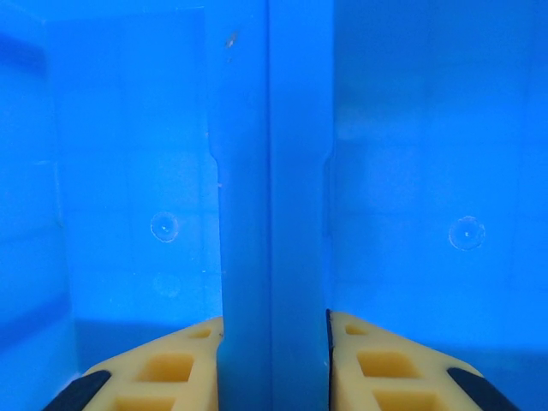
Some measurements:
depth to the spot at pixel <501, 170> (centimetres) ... 14.9
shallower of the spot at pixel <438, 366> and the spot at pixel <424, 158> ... spot at pixel <438, 366>
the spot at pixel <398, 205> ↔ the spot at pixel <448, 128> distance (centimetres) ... 4.1
